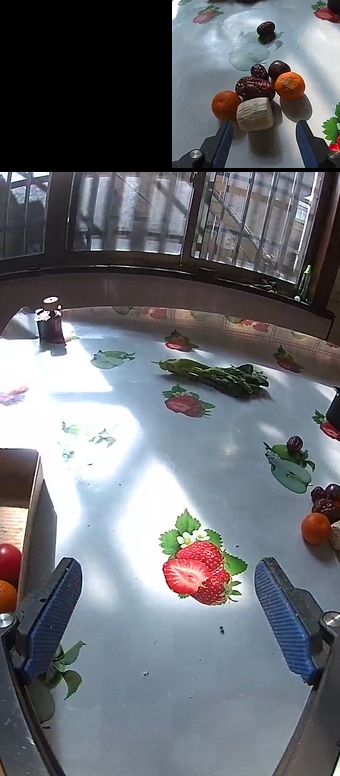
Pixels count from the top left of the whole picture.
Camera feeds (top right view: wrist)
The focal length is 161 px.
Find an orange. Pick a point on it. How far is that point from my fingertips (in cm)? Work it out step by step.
Where the fingertips would meet: pixel (264, 125), depth: about 12.9 cm
Orange: pixel (225, 105), depth: about 15.7 cm
Forward = object depth - fingertip depth = 15.7 - 12.9 = 2.8 cm
Right of the fingertips: about -3.8 cm
Down from the fingertips: about -1.3 cm
Distance = sqrt(forward^2 + right^2 + down^2) = sqrt(2.8^2 + (-3.8)^2 + (-1.3)^2) = 4.9 cm
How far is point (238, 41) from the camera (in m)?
0.250
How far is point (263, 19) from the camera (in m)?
0.282
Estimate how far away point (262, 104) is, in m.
0.143
